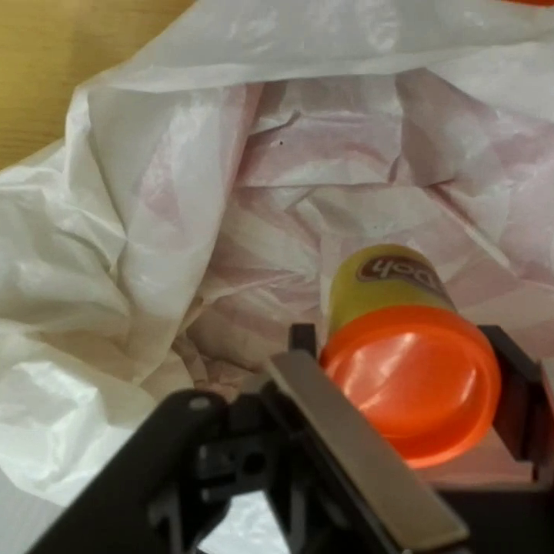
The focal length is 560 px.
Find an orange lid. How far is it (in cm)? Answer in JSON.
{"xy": [409, 362], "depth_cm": 14.3}
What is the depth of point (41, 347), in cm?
19.3
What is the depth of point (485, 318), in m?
0.28
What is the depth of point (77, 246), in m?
0.25
